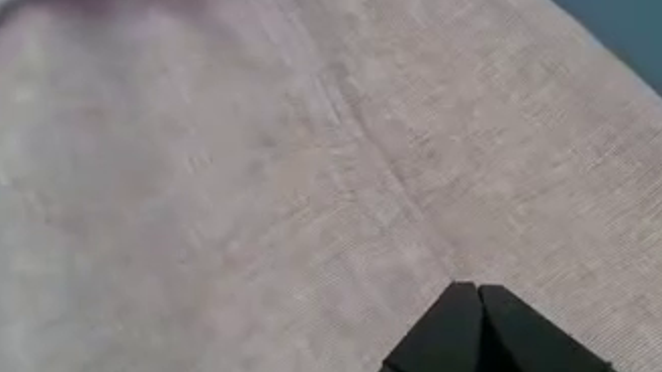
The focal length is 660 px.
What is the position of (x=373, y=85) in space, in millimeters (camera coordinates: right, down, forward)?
(19, -43, 281)

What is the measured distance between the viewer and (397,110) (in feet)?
0.897

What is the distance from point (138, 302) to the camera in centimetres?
24.1

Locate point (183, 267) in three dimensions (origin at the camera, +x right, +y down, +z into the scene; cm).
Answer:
(-5.3, 3.0, 24.5)

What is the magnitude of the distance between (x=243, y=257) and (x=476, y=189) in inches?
3.61

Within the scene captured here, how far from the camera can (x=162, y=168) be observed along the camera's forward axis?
10.31 inches

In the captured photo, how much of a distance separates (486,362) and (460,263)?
0.492 ft

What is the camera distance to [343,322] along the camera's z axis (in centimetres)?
22.9

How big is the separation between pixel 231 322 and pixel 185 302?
1.9cm

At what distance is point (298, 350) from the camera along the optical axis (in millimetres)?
227

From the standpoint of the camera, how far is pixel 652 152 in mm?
247

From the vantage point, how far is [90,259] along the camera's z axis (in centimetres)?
24.9

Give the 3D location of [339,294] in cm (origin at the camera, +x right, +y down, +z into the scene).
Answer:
(0.3, 3.9, 23.4)

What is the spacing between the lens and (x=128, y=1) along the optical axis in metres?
0.290

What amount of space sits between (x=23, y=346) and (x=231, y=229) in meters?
0.080

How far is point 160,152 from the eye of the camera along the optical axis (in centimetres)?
26.5
